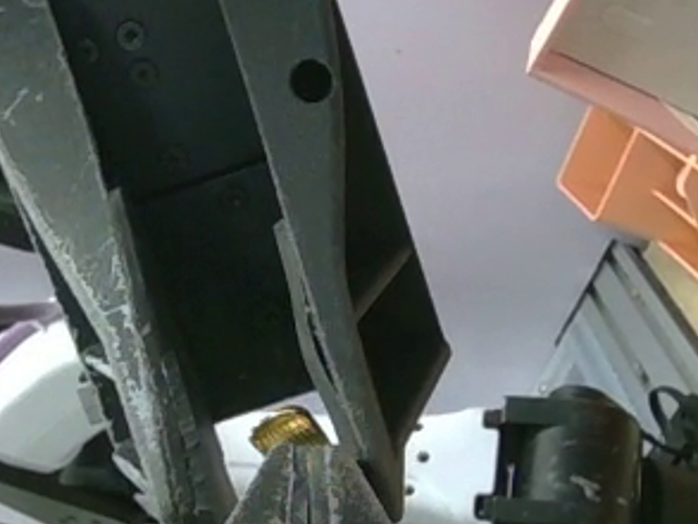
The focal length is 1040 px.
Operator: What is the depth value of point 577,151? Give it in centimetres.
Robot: Somewhere near 71.9 centimetres.
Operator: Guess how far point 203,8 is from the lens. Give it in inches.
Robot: Its depth is about 8.0 inches.
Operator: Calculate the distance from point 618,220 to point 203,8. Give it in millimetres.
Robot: Close to 492 millimetres.
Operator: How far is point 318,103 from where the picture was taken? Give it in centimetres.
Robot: About 19.1 centimetres.
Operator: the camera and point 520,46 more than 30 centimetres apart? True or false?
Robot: true
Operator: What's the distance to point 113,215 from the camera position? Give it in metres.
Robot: The camera is 0.182 metres from point 113,215.
